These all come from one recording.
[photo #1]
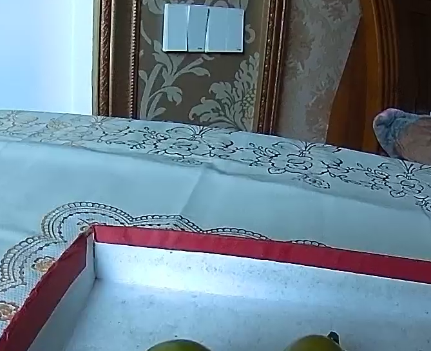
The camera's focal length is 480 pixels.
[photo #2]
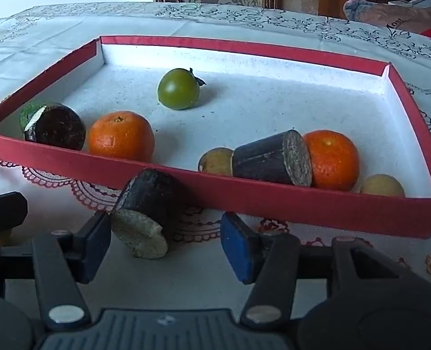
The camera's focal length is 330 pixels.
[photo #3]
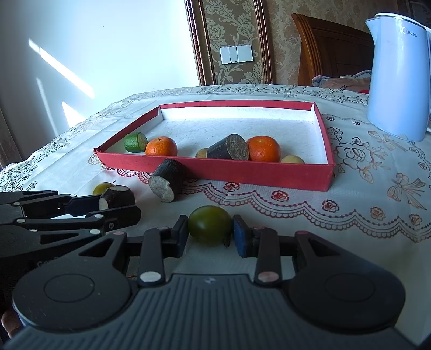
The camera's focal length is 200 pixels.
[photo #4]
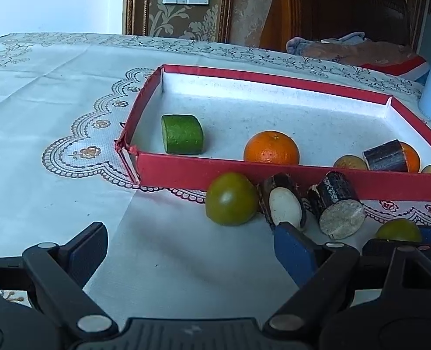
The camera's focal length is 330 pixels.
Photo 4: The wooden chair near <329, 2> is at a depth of 133.6 centimeters.
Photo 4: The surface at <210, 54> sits 57.3 centimeters from the camera.
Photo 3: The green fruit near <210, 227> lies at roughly 12.8 centimeters from the camera.
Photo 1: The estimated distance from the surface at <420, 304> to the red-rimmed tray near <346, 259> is 5.5 centimeters.
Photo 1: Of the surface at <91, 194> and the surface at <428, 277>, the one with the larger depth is the surface at <91, 194>.
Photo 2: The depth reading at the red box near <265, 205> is 18.2 centimeters.
